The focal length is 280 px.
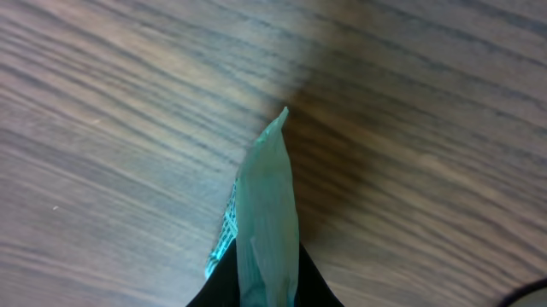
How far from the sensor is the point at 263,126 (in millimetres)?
112

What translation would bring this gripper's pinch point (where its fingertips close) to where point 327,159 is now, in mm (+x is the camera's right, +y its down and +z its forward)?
(24, -32, 21)

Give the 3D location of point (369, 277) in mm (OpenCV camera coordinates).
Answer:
(52, 67, 146)

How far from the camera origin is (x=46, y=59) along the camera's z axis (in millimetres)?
112

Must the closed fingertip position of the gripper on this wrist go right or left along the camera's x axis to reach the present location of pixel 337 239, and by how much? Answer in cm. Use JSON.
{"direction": "right", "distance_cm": 3.3}

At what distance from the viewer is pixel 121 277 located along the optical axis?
18.2cm

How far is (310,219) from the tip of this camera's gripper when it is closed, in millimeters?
43

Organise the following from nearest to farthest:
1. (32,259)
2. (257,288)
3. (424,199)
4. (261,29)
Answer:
(257,288), (261,29), (424,199), (32,259)

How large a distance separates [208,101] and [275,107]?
0.027 meters

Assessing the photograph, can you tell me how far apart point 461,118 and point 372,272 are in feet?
0.293

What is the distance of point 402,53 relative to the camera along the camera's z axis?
0.300 ft

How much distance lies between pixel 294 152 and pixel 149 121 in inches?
2.51

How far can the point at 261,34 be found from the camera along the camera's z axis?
9.5 cm

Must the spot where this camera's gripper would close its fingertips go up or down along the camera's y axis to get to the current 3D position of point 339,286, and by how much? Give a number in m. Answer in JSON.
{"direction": "down", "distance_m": 0.040}

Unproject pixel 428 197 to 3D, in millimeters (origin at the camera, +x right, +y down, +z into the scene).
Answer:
(67, 19, 117)

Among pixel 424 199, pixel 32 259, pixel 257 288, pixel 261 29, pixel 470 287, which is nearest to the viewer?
pixel 257 288

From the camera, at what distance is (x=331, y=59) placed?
0.096 meters

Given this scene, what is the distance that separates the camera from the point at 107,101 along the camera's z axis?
117 mm

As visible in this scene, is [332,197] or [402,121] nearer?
[402,121]

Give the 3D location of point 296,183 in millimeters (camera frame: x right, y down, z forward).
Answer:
(11, 14, 123)

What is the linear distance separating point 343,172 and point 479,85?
5.6 cm

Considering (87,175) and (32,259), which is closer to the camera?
(87,175)

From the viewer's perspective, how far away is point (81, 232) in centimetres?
16.5

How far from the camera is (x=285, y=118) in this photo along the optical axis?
10.9 cm

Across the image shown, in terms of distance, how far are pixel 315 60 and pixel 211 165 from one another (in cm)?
6.4
